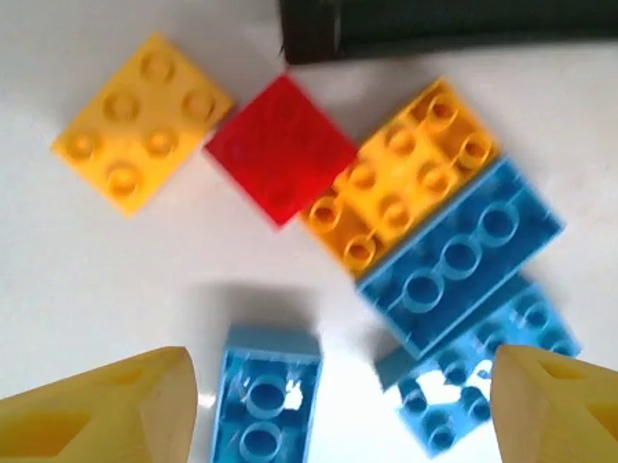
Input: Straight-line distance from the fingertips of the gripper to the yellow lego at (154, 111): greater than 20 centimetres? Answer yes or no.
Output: no
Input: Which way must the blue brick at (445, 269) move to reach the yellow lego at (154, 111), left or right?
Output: left
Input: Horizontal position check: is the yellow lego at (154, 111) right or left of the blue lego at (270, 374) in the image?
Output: left
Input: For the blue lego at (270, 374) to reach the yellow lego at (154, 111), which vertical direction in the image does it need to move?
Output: up
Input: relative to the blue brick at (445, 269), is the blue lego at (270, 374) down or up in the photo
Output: down
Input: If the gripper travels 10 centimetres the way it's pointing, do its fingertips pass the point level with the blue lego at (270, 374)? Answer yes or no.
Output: yes
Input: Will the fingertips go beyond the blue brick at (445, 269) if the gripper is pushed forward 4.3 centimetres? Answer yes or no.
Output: no
